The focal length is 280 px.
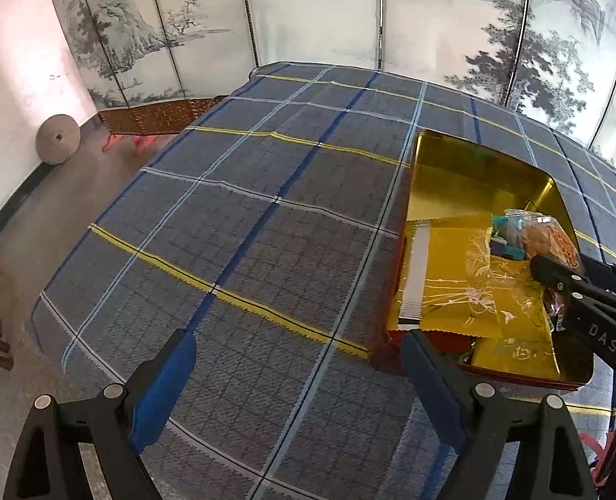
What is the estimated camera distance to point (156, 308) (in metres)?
0.205

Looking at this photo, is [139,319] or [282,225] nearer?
[139,319]

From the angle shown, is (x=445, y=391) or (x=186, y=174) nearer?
(x=445, y=391)

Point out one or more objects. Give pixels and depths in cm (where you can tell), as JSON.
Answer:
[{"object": "round stone disc", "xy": [58, 140]}, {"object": "grey-blue plaid cloth", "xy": [254, 228], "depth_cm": 25.0}, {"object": "painted folding screen", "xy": [323, 4]}]

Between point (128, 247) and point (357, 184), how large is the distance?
0.800 ft

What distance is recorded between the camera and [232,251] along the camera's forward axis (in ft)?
0.776

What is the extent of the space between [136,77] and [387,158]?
1.589m

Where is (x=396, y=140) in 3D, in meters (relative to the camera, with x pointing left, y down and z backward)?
(-0.113, -0.140, -0.328)

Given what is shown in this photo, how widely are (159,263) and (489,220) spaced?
0.275m

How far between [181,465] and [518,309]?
0.238 metres

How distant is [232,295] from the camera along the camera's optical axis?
211 millimetres

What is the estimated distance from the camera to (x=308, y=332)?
191 millimetres

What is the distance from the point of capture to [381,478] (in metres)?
0.127

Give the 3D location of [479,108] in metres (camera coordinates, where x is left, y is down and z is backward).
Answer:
(-0.324, -0.266, -0.408)

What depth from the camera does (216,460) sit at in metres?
0.136

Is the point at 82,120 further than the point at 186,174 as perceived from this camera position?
Yes

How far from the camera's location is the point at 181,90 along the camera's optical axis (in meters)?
1.175

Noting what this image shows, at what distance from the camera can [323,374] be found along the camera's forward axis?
0.173 meters
